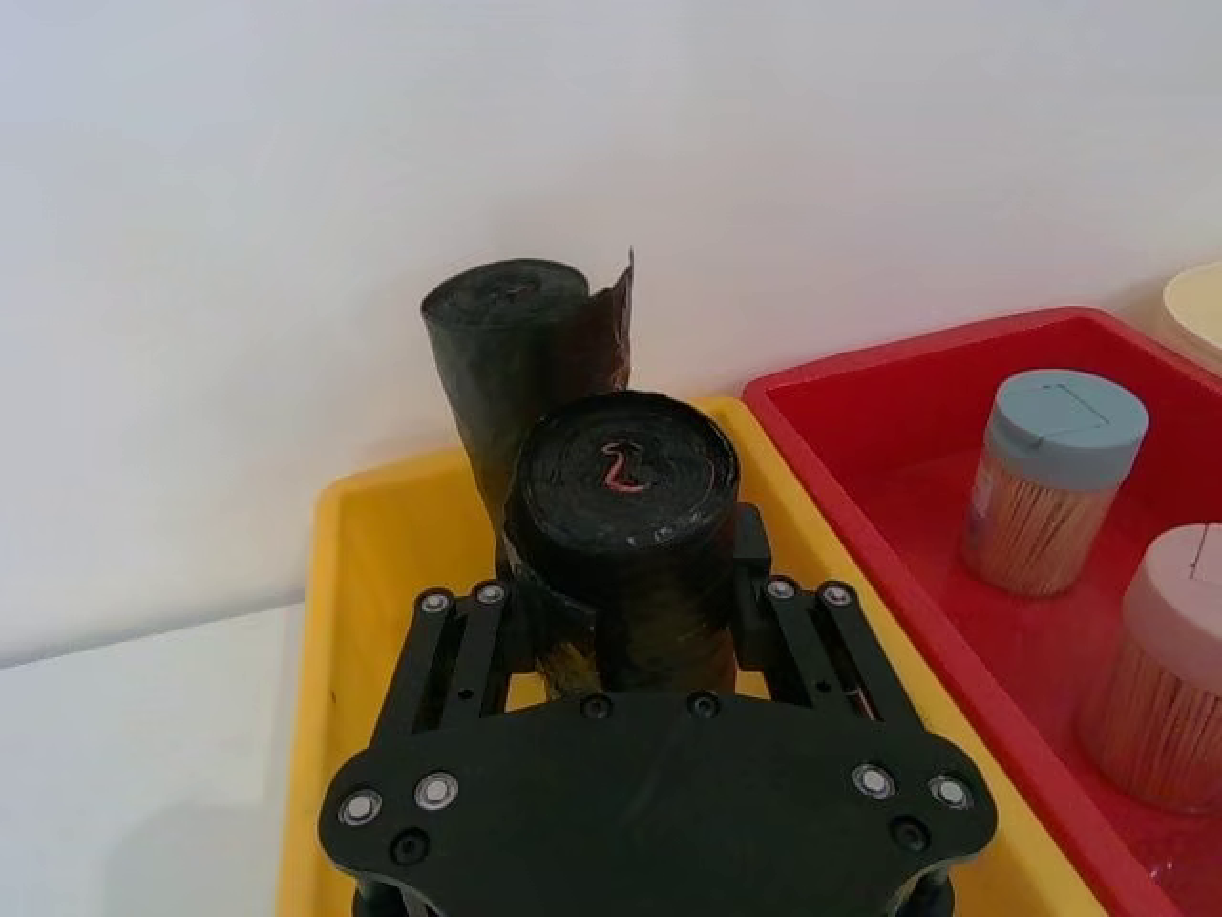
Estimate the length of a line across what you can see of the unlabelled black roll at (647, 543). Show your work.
Real span ≈ 4.6 cm
Edge pixels: (508, 543), (732, 543)
Span in the image = 732 - 508 = 224 px
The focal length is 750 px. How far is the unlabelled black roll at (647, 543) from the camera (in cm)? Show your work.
Distance = focal length × real span / span in the image = 750 × 4.6 / 224 = 15.4 cm
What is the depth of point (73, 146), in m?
0.236
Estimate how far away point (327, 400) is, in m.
0.309
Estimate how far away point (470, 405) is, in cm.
21.6
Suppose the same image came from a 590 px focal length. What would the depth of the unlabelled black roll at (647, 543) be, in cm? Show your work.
Distance = focal length × real span / span in the image = 590 × 4.6 / 224 = 12.1 cm
